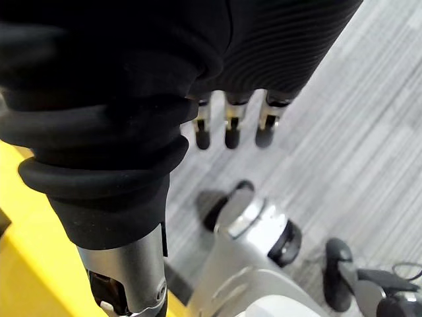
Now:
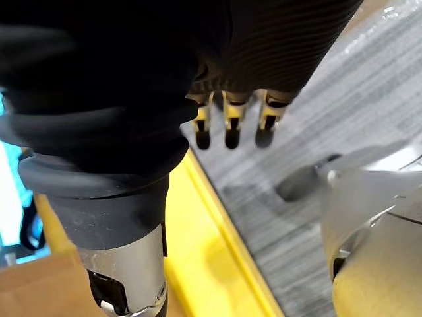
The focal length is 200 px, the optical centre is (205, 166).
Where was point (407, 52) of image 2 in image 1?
hidden
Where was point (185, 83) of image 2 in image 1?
on the gripper
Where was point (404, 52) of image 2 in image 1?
hidden
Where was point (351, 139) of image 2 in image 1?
[250, 164]
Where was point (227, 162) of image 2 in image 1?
hidden
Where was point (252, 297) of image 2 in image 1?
out of view
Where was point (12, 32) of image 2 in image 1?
on the gripper
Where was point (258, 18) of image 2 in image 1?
on the gripper
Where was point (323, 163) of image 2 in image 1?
[235, 190]
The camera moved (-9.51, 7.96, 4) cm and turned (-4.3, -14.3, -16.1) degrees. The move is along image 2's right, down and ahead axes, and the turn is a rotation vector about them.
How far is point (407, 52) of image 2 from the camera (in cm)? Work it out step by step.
Same point in image 1: hidden, so can't triangulate
Estimated depth: about 48.1 cm
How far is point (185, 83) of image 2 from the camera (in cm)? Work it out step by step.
Same point in image 1: it moves with the camera, so can't triangulate
Estimated depth: about 6.1 cm
